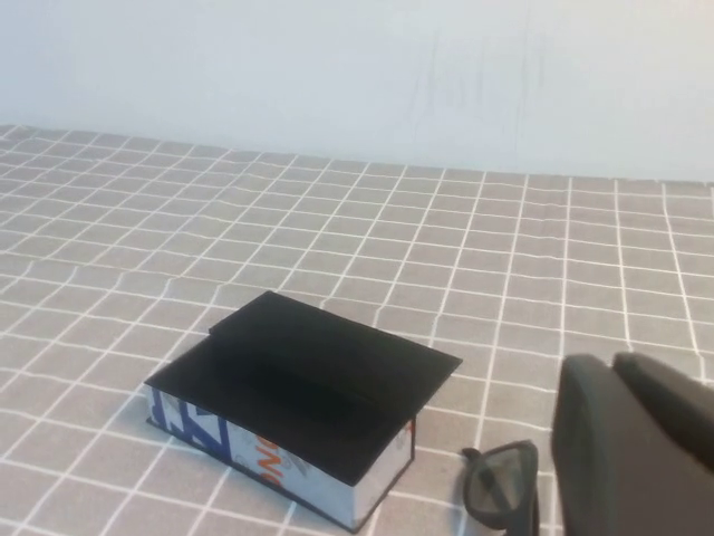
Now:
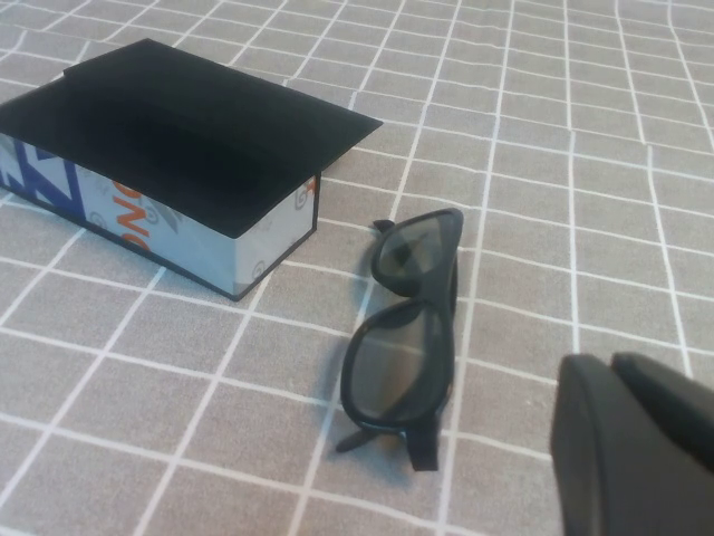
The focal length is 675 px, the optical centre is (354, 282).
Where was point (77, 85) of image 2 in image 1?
[219, 342]
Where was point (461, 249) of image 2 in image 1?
[540, 474]
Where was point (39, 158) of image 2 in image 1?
[198, 414]
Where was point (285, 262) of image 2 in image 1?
[391, 493]
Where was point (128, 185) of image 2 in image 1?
[268, 439]
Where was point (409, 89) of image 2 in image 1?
[483, 309]
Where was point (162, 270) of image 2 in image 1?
[293, 505]
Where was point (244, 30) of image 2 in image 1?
[340, 260]
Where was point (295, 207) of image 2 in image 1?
[396, 447]
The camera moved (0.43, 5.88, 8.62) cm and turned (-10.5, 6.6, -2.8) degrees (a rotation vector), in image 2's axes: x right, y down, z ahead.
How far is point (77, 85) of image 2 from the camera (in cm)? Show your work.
In image 1: (219, 342)
Lens distortion: small
Corrected for the turn = (219, 342) rotated by (10.5, -6.6, 2.8) degrees = (136, 209)
Parallax in y = 209 - 85 = 124 px
Pixels from centre = 209 - 282 = -73 px
Depth = (focal length * move down - pixels from centre * move ahead) / parallax = (675 * 5.88 - (-73) * 8.62) / 124 = (3969 - (-629.26)) / 124 = 4598.26 / 124 = 37.1 cm
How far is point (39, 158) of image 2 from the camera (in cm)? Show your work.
In image 1: (198, 414)
Lens distortion: small
Corrected for the turn = (198, 414) rotated by (10.5, -6.6, 2.8) degrees = (114, 281)
Parallax in y = 281 - 158 = 123 px
Pixels from centre = 281 - 282 = -1 px
Depth = (focal length * move down - pixels from centre * move ahead) / parallax = (675 * 5.88 - (-1) * 8.62) / 123 = (3969 - (-8.62)) / 123 = 3977.62 / 123 = 32.3 cm
